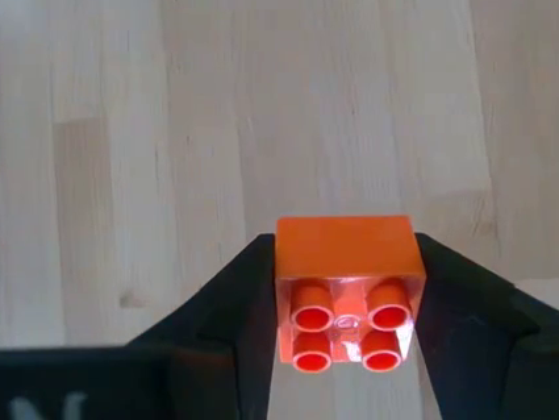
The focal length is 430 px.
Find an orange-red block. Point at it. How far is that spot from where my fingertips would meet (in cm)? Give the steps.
Where the fingertips would meet: pixel (339, 252), depth ≈ 10.9 cm
Orange-red block: pixel (349, 267), depth ≈ 9.1 cm
Forward = object depth − fingertip depth = 9.1 − 10.9 = -1.8 cm
Right of the fingertips ≈ 0.0 cm
Down from the fingertips ≈ 0.0 cm
Total distance = √(forward² + right² + down²) = √((-1.8)² + 0.0² + 0.0²) = 1.8 cm
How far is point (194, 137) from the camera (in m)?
0.274
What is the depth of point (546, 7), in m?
0.223
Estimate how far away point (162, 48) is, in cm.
28.3
